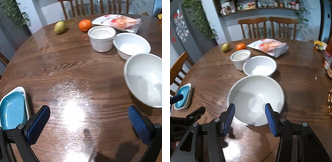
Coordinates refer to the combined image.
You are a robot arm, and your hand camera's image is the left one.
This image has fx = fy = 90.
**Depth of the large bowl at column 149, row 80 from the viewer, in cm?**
20.2 centimeters.

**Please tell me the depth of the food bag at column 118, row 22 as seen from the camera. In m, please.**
0.315 meters.

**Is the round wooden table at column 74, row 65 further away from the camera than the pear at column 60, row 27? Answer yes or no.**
No.

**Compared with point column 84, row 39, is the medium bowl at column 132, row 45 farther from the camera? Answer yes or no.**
No.

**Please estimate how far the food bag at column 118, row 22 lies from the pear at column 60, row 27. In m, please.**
0.263 meters.

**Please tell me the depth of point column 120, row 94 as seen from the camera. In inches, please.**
8.3 inches.

